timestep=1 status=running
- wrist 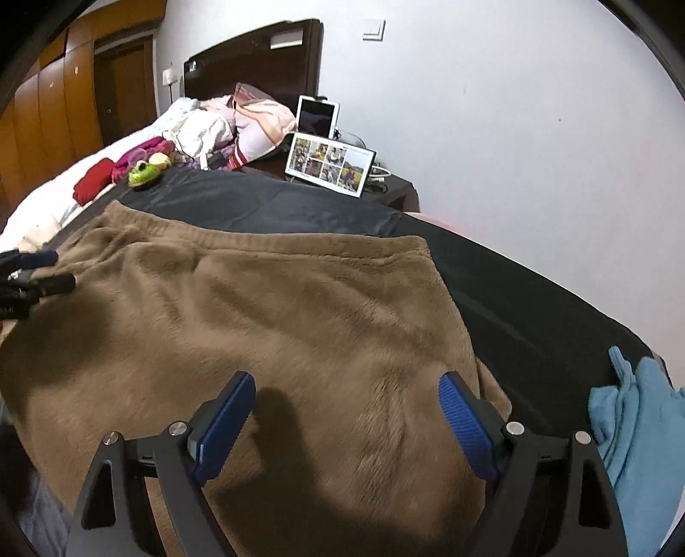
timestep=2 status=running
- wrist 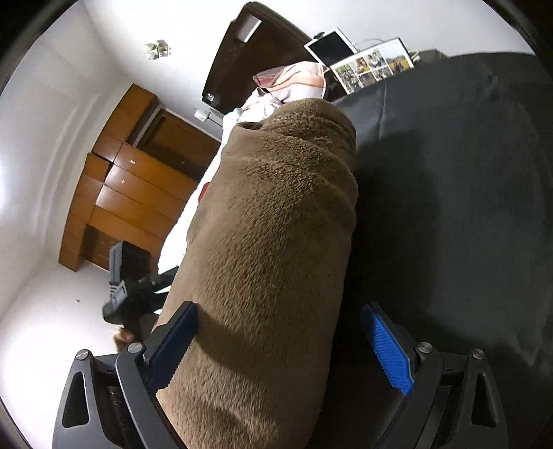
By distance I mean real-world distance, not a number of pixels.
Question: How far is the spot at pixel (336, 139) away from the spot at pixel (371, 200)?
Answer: 6.1 cm

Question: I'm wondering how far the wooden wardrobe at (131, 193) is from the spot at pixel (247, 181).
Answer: 365.2 cm

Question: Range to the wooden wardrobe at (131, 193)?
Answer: 277.1 cm

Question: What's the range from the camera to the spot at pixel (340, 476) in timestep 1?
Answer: 10.1 cm

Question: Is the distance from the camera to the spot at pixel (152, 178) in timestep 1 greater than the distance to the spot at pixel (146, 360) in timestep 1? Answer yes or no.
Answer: yes

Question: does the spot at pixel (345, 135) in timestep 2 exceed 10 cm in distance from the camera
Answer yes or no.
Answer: yes

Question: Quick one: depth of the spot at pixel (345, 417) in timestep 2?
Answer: 9.7 cm

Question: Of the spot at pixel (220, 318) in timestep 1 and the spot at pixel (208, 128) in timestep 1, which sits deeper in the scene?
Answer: the spot at pixel (208, 128) in timestep 1

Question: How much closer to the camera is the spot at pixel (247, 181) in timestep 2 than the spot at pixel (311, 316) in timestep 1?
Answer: 4.7 cm

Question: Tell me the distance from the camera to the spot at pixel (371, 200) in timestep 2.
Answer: 16.4 cm

